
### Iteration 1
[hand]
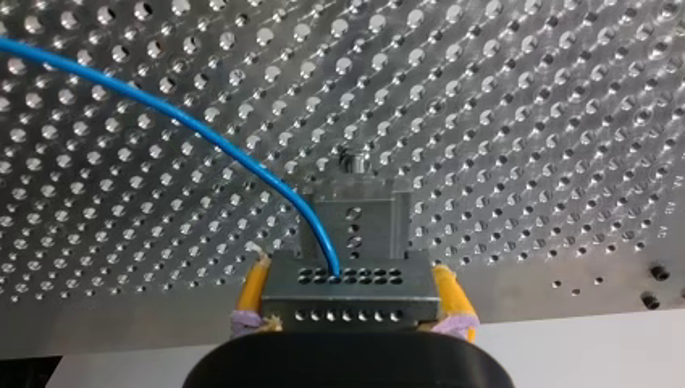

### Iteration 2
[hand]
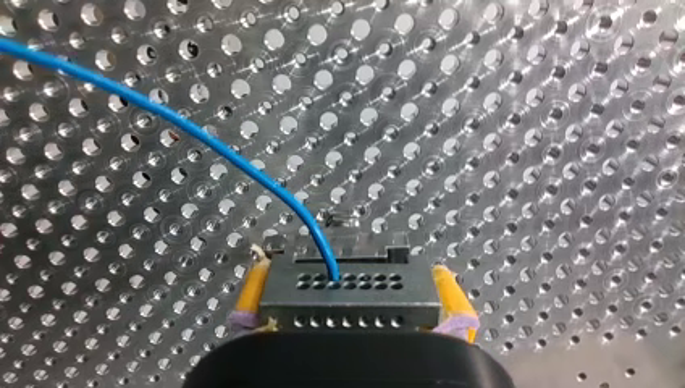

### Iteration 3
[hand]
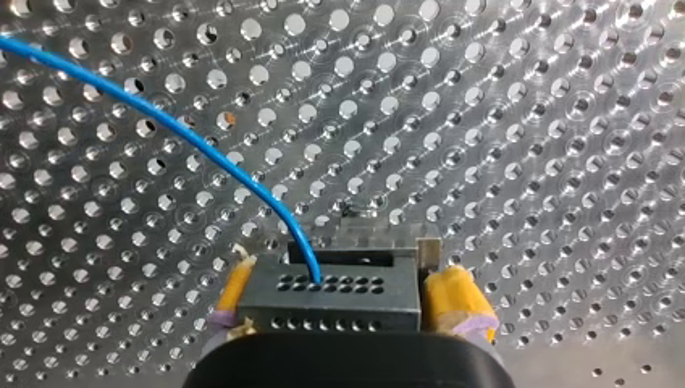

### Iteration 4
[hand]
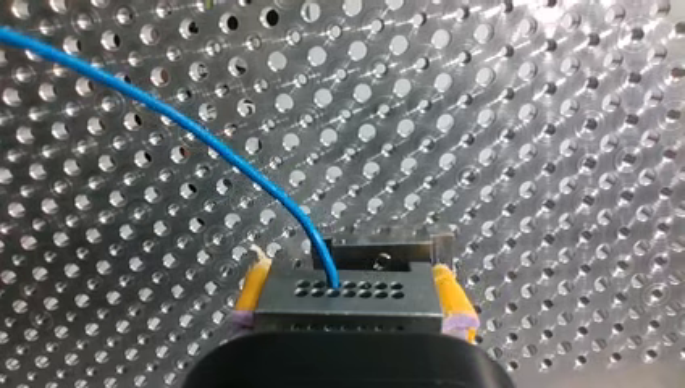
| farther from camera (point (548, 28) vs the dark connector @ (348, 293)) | point (548, 28) |
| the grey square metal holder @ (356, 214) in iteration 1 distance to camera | 18.7 cm |
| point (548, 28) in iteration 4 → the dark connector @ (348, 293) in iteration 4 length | 18.2 cm |
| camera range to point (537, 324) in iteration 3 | 28.9 cm |
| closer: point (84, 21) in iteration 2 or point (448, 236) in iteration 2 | point (84, 21) in iteration 2 |
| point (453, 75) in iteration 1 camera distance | 27.3 cm |
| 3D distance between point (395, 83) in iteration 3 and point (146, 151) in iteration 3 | 12.8 cm |
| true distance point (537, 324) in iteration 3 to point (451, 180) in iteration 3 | 10.9 cm |
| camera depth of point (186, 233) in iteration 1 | 33.7 cm |
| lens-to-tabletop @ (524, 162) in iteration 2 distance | 25.0 cm |
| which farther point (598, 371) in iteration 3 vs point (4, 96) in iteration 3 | point (598, 371) in iteration 3 |
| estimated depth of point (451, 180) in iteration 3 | 25.1 cm |
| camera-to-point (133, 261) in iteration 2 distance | 27.3 cm |
